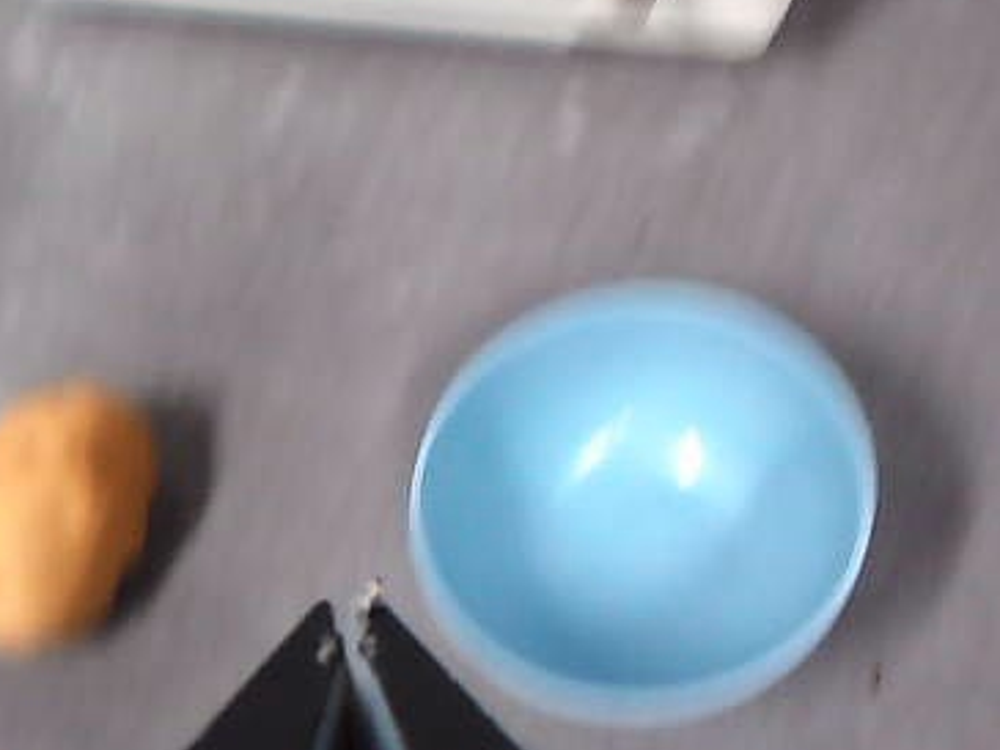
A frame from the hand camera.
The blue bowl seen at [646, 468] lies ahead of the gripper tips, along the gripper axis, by 23 cm.
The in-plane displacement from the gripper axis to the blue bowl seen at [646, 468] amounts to 9 cm right and 9 cm down.
